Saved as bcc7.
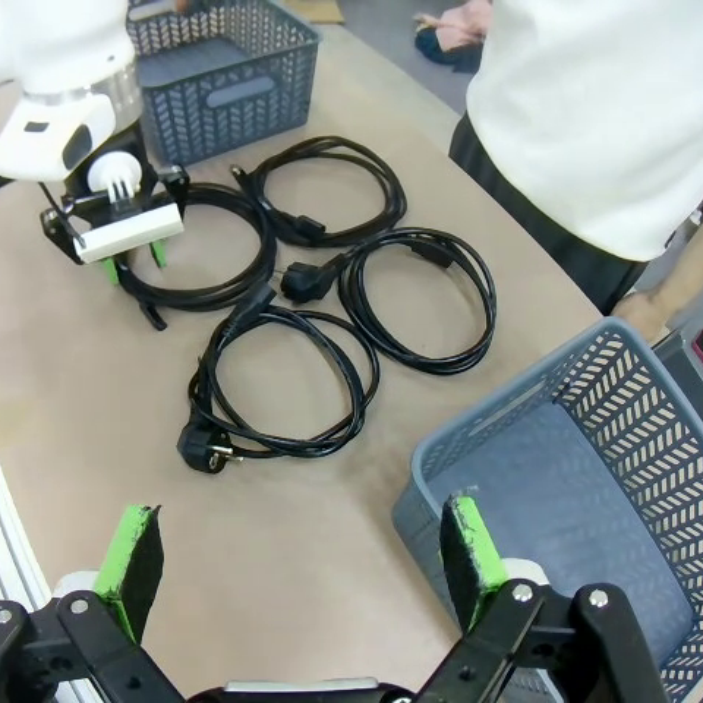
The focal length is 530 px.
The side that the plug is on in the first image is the left.
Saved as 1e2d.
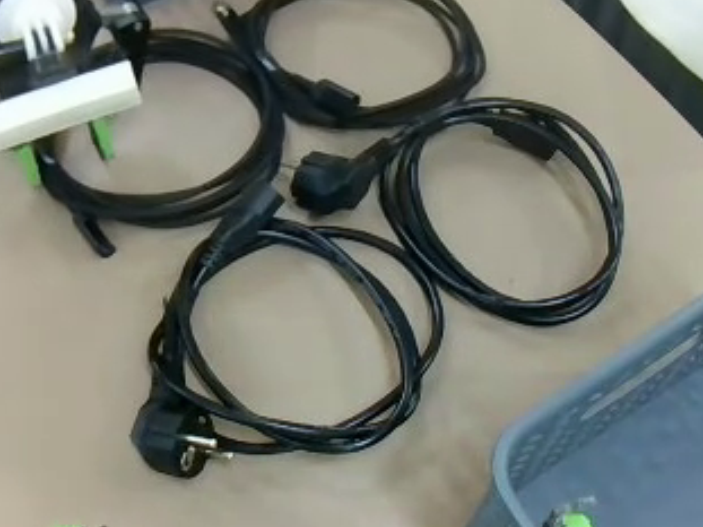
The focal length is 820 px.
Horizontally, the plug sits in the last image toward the left.
